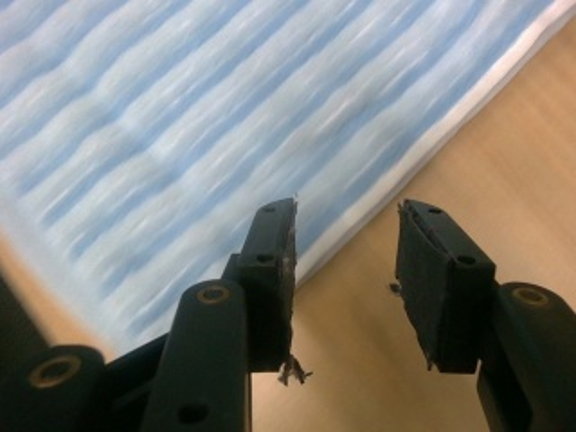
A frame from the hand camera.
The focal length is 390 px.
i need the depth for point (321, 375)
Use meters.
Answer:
Looks like 0.146 m.
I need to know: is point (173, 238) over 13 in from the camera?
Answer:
no
